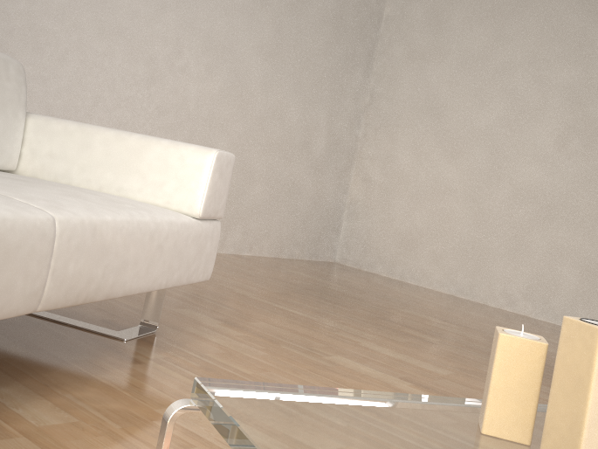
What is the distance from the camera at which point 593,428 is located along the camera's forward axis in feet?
3.11

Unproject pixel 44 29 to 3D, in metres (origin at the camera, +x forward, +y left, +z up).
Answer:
(3.64, 1.24, 0.94)

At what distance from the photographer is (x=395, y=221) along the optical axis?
214 inches

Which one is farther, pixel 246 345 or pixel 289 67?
pixel 289 67

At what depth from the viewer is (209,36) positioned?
4.41m

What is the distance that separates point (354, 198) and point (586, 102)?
5.90ft

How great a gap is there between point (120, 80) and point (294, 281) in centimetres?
143

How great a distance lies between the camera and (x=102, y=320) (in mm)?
2397

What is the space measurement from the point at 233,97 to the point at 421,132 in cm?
145

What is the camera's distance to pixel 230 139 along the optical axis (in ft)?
15.4

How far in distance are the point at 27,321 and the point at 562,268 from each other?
11.1 feet

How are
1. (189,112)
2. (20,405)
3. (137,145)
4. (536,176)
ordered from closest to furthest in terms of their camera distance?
(20,405) < (137,145) < (189,112) < (536,176)

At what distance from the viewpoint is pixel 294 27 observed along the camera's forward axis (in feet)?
16.2

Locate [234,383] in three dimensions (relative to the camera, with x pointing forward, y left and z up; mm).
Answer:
(1062, 87, -212)

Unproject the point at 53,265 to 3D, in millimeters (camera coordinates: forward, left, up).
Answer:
(1493, 471, -77)

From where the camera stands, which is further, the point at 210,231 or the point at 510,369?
the point at 210,231

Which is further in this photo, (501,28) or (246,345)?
(501,28)

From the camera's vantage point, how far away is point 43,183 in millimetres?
1955

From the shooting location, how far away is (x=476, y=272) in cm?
501

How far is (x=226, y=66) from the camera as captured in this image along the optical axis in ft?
15.0

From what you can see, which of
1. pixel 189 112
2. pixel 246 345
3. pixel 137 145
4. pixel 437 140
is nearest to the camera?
pixel 137 145

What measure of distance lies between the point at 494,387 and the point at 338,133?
178 inches

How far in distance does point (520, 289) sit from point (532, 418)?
3907 mm
